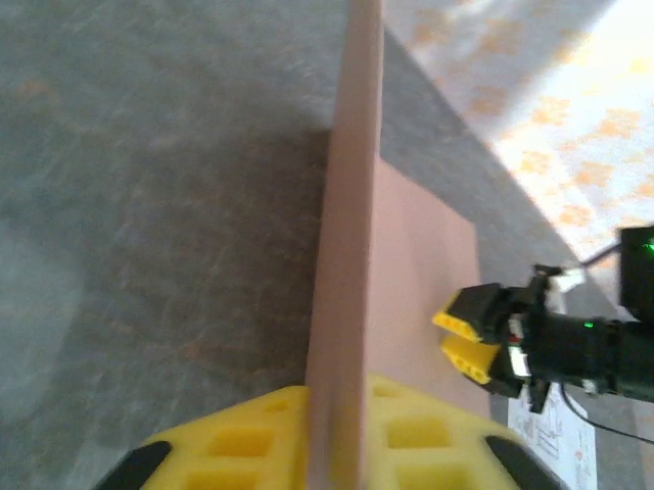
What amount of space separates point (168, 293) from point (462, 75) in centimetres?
54.7

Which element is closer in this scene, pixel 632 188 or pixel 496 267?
pixel 496 267

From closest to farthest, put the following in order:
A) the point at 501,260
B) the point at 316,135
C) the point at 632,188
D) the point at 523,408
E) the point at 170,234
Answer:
the point at 170,234, the point at 316,135, the point at 523,408, the point at 501,260, the point at 632,188

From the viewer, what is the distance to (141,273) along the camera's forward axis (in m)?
0.243

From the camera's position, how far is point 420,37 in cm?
57.8

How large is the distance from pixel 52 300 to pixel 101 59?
16.6 centimetres

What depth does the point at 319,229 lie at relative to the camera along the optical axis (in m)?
0.349

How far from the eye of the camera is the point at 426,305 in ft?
1.339

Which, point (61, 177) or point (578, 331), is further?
point (578, 331)

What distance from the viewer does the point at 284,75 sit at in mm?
384

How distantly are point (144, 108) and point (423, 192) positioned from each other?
313mm

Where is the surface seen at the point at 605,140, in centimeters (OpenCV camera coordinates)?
(43.4, -16.2, 60.9)

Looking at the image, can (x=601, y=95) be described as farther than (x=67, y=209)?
Yes

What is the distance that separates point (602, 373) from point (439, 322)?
0.134 metres

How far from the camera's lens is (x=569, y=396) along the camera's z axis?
560 millimetres

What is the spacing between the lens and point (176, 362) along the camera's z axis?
23.9cm

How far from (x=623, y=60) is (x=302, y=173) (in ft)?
1.583

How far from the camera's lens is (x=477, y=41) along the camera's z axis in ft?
1.839

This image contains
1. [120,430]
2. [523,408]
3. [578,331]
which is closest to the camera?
[120,430]

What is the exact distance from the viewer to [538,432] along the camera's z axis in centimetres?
47.7

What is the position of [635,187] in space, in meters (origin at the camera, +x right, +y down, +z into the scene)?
(0.512, -0.096, 0.650)

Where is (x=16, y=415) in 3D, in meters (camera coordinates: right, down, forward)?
(-0.143, 0.080, 0.186)

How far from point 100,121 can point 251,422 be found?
0.253m
